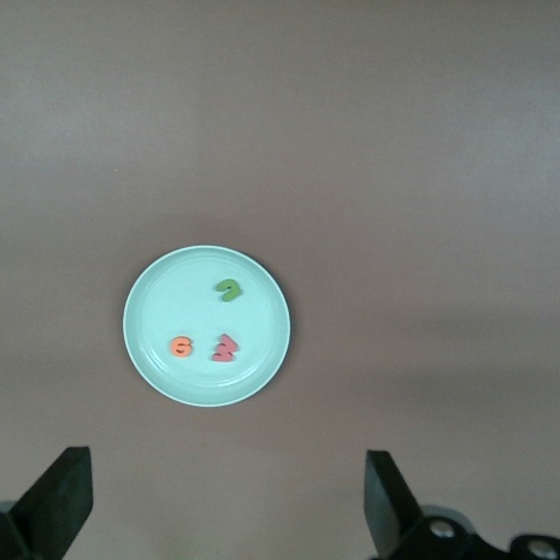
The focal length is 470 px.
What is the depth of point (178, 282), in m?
0.564
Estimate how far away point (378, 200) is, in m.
0.545
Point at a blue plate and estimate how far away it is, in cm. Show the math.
Pixel: (176, 300)
Endpoints: (123, 326), (289, 326)
Apparent size = 289 - 123 = 166 px
Physical size ≈ 19.8 cm
Depth = focal length · physical size / apparent size = 470 · 19.8 / 166 = 56.1 cm
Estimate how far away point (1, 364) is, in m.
0.595
